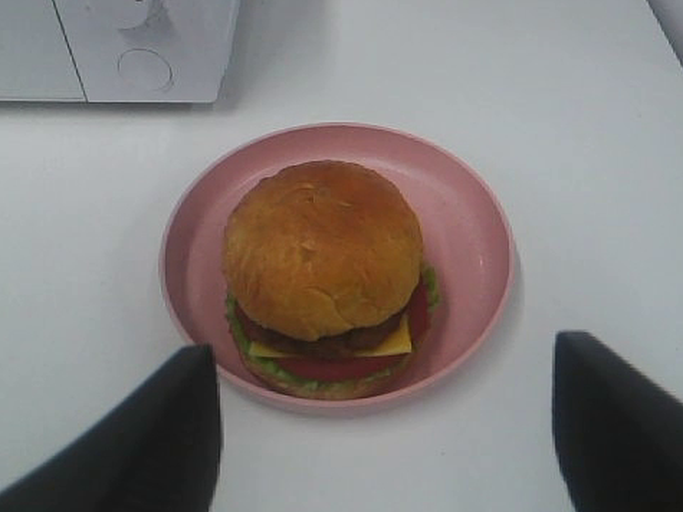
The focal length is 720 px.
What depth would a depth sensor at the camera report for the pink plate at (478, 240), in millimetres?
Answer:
444 mm
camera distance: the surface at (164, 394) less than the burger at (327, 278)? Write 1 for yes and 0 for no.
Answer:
1
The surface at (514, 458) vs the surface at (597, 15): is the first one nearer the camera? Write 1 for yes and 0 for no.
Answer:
1
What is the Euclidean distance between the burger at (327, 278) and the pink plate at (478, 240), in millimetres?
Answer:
146 mm
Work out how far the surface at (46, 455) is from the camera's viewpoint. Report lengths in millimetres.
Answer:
377 mm
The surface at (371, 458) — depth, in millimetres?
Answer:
373 mm
